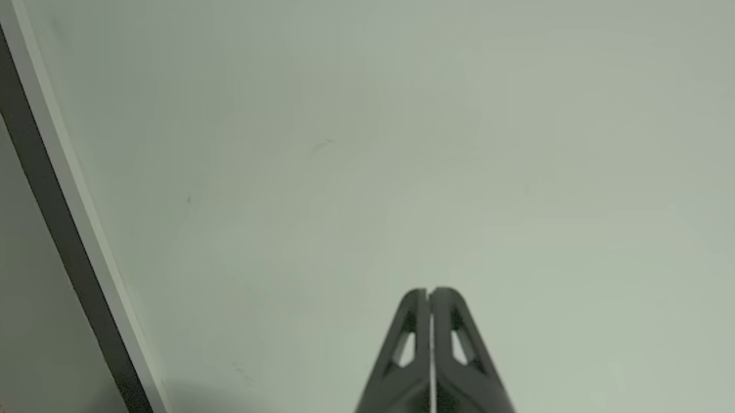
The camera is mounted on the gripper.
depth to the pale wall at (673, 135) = 52 cm.
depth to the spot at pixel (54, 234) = 67 cm.
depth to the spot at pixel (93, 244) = 67 cm.
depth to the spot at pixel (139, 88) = 58 cm.
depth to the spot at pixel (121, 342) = 75 cm.
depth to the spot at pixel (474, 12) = 50 cm.
